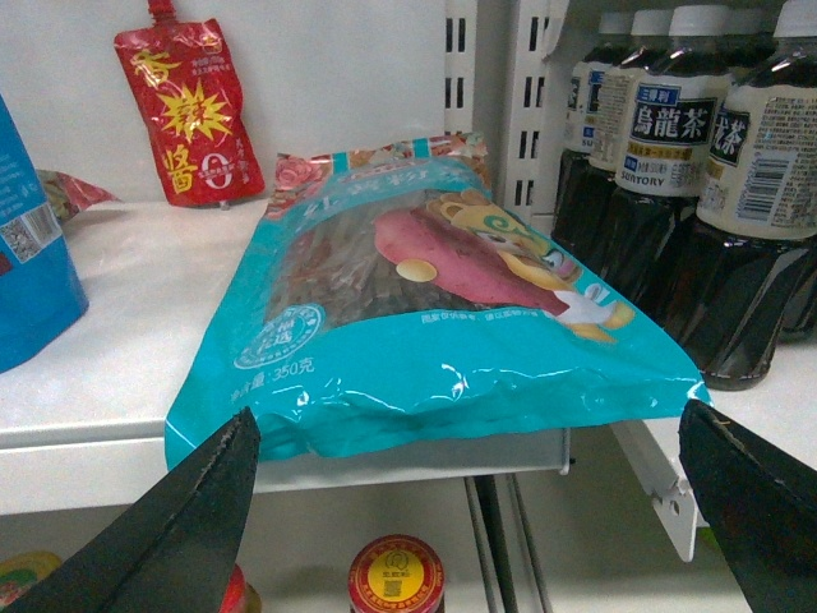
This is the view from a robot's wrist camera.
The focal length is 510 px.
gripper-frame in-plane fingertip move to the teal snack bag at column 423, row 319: 0.007 m left / 0.039 m down.
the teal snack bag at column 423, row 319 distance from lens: 0.214 m.
